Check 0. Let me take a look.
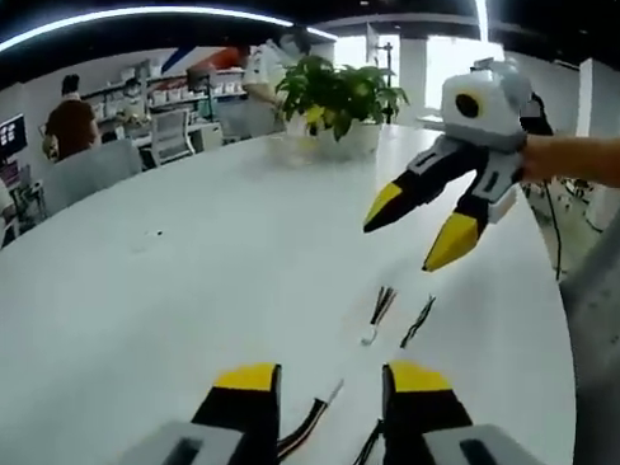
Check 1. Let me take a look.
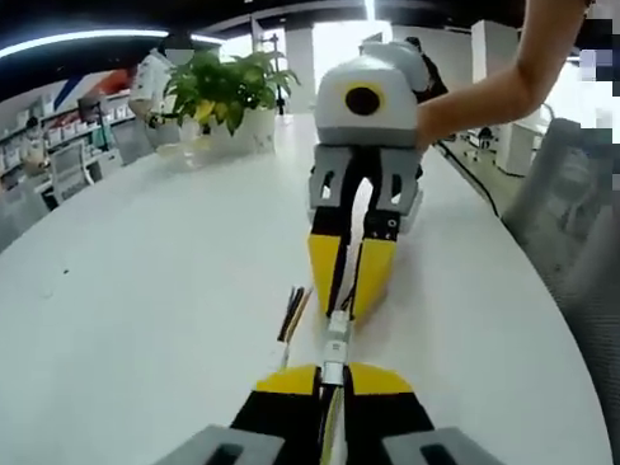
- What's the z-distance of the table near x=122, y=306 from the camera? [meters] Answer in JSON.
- {"result_m": 0.213}
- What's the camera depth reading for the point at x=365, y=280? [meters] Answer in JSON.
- {"result_m": 0.148}
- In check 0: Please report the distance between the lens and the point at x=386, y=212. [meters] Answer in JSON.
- {"result_m": 0.220}
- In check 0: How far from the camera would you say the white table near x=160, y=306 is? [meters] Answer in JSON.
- {"result_m": 0.259}
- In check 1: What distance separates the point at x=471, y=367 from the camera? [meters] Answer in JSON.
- {"result_m": 0.132}
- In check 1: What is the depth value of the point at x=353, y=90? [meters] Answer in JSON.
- {"result_m": 0.155}
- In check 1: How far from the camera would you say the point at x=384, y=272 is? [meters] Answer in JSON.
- {"result_m": 0.148}
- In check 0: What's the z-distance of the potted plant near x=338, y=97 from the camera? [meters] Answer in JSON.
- {"result_m": 0.652}
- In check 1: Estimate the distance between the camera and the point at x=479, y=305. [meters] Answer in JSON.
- {"result_m": 0.177}
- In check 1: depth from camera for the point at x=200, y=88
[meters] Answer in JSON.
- {"result_m": 0.577}
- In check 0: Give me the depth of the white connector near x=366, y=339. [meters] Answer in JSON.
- {"result_m": 0.214}
